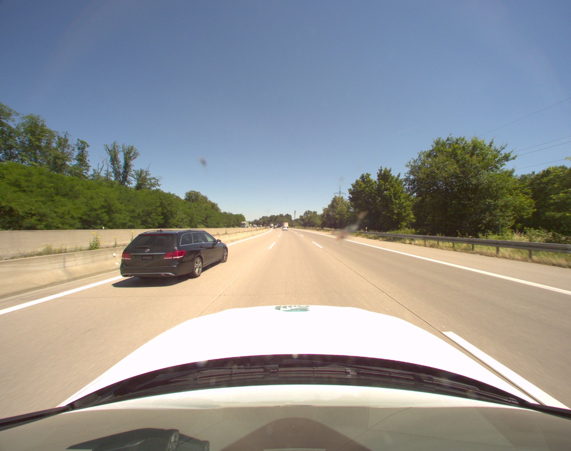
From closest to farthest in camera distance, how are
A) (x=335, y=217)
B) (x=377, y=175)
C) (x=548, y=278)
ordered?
(x=548, y=278)
(x=377, y=175)
(x=335, y=217)

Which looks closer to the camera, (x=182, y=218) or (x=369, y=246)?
(x=369, y=246)

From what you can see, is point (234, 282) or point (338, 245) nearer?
point (234, 282)

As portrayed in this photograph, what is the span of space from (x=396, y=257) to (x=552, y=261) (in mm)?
5019

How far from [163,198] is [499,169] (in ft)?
183

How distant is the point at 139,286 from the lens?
412 cm

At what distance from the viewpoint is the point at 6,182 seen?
26.1m

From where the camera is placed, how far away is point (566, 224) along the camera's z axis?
10645mm

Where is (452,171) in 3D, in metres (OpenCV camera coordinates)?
(13.42, -4.30, 17.55)

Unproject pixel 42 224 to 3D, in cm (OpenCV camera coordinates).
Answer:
(-3071, 6, 2654)

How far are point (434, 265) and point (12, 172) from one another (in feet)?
155

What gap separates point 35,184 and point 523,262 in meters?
47.0

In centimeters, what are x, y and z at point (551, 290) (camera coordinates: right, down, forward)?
(581, 144, 473)

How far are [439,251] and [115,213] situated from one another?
44.4m

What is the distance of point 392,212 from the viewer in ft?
106

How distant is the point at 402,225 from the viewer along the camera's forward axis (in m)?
31.9

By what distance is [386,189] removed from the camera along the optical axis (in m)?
32.4

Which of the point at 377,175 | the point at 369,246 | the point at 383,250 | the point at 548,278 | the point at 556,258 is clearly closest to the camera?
the point at 548,278

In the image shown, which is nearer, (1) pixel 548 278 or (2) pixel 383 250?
(1) pixel 548 278

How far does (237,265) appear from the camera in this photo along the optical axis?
340 inches

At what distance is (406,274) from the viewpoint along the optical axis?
6.49 meters

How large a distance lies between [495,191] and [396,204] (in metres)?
16.1

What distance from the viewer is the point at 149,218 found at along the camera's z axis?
44892mm
